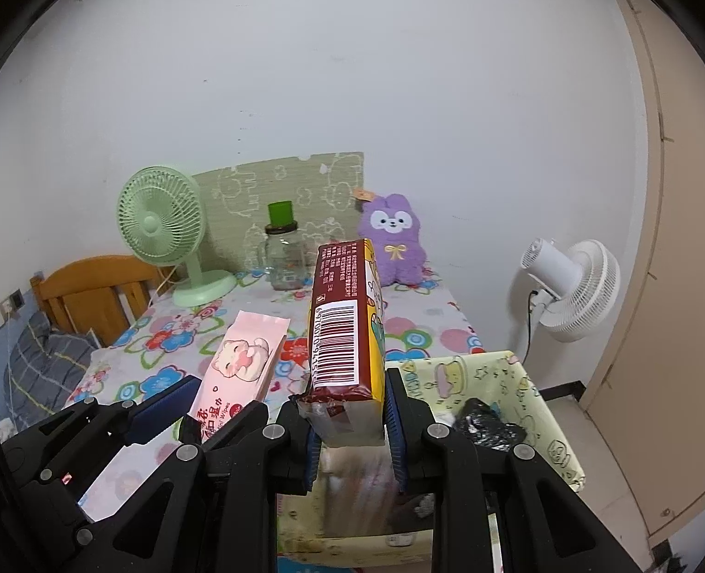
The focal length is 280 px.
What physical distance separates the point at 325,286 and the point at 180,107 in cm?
78.5

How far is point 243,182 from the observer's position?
0.644 m

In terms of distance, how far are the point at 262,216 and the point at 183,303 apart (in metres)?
0.290

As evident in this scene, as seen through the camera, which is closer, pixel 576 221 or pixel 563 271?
pixel 563 271

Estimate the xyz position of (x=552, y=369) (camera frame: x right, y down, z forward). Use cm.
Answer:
(83.1, 32.8, 93.2)

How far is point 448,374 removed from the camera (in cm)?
23.7

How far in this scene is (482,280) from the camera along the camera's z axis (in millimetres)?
764

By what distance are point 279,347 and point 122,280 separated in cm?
89.1

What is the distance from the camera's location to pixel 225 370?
0.458ft

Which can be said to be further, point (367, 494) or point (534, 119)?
point (534, 119)

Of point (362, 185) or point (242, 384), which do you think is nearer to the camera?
point (242, 384)

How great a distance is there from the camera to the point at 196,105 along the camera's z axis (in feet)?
1.773

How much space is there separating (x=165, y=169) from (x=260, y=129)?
0.265 metres

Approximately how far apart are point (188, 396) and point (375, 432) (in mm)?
106

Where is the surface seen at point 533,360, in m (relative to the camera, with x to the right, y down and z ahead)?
(0.698, 0.274, 0.906)

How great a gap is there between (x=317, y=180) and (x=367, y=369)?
648 millimetres

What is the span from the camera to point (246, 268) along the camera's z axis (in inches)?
29.09

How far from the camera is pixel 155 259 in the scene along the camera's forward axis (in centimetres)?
49.3

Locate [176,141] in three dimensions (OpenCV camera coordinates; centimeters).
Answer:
(-46.5, -39.2, 57.8)

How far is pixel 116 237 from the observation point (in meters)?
0.662

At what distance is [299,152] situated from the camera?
61.9cm

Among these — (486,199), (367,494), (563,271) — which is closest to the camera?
(367,494)

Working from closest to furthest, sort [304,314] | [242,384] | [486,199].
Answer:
[242,384]
[304,314]
[486,199]
